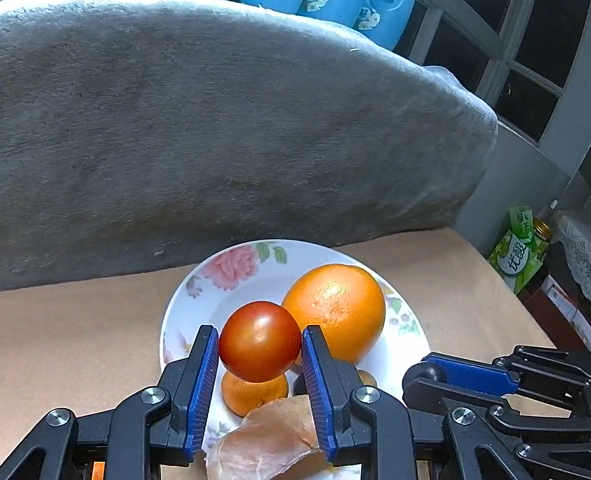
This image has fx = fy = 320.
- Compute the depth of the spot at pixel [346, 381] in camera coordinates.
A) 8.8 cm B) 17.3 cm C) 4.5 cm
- A)
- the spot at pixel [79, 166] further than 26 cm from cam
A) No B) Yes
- A)
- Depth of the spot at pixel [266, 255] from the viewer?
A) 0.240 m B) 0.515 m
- A)
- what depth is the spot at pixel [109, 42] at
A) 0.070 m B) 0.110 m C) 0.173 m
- B)
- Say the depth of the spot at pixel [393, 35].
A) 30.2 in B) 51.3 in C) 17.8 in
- C)
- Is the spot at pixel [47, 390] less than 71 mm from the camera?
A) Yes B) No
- B)
